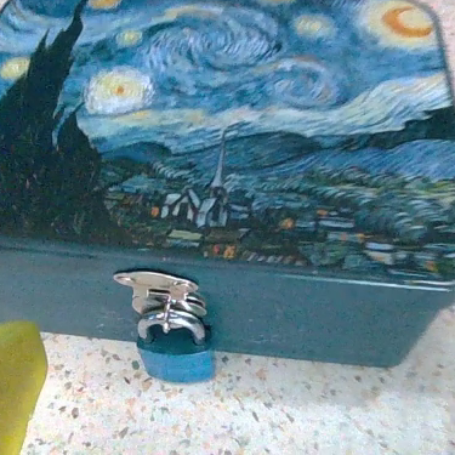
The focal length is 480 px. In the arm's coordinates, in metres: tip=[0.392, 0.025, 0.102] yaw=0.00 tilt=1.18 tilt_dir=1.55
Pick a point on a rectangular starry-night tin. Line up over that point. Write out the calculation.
Rectangular starry-night tin: at (252, 144)
Where the gripper would land: (267, 442)
Gap right in the picture ≈ -0.006 m
Gap up in the picture ≈ 0.066 m
Picture right, in the arm's axes = (cos(yaw), sin(yaw)) = (cos(0.00), sin(0.00)) = (1.000, 0.000)
Picture up, in the arm's axes = (-sin(yaw), cos(yaw)) = (0.000, 1.000)
Move = gap right × picture right + gap up × picture up = -0.006 × (1.000, 0.000) + 0.066 × (0.000, 1.000) = (-0.006, 0.066) m
Target = tip + move = (0.392, 0.025) + (-0.006, 0.066) = (0.386, 0.091) m
Distance to move = √((-0.006)² + 0.066²) = 0.066 m
Lined up before moving (within 0.02 m)? 0.066 ≥ 0.02, so no
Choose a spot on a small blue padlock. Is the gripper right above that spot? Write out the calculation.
Small blue padlock: at (175, 336)
Where the gripper would land: (267, 442)
Gap right in the picture ≈ -0.031 m
Gap up in the picture ≈ 0.026 m
Picture right, in the arm's axes = (cos(yaw), sin(yaw)) = (cos(0.00), sin(0.00)) = (1.000, 0.000)
Picture up, in the arm's axes = (-sin(yaw), cos(yaw)) = (0.000, 1.000)
Move = gap right × picture right + gap up × picture up = -0.031 × (1.000, 0.000) + 0.026 × (0.000, 1.000) = (-0.031, 0.026) m
Target = tip + move = (0.392, 0.025) + (-0.031, 0.026) = (0.361, 0.051) m
Distance to move = √((-0.031)² + 0.026²) = 0.040 m
Lined up (within 0.02 m)? 0.040 ≥ 0.02, so no
